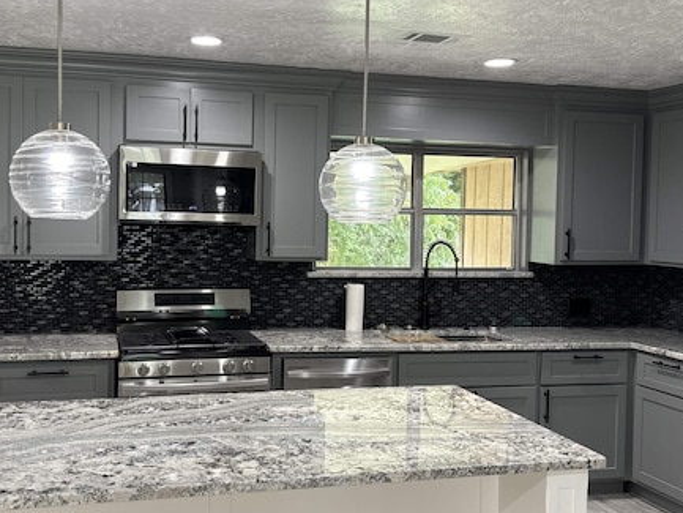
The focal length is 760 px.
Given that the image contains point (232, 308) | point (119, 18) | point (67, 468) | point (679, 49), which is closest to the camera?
point (67, 468)

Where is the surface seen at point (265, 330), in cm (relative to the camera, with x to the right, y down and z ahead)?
(-45, 44, 448)

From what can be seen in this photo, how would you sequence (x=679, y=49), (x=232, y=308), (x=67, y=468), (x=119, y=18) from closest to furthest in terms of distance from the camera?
(x=67, y=468) < (x=119, y=18) < (x=679, y=49) < (x=232, y=308)

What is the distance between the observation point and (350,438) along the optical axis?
218 cm

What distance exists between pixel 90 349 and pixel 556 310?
9.91 ft

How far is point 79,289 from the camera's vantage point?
4.20 meters

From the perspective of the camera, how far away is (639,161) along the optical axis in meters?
4.91

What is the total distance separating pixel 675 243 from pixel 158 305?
306cm

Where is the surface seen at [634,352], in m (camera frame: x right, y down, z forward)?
(1.69, 0.55, 4.52)

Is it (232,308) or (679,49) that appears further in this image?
(232,308)

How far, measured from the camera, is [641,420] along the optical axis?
4.48 meters

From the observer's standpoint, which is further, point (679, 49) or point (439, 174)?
point (439, 174)

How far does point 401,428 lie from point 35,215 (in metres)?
1.24

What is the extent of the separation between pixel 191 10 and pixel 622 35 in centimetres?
188

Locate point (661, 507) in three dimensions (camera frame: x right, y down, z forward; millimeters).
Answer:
(1772, 1393, 4378)

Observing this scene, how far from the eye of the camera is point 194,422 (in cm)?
230

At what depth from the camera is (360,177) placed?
2343 mm

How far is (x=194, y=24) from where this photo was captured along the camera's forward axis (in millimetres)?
3233

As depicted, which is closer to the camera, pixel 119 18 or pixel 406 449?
pixel 406 449

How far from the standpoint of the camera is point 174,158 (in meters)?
3.92

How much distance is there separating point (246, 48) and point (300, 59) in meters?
0.34

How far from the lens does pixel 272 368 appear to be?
12.9 feet

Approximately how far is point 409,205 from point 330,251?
607 mm
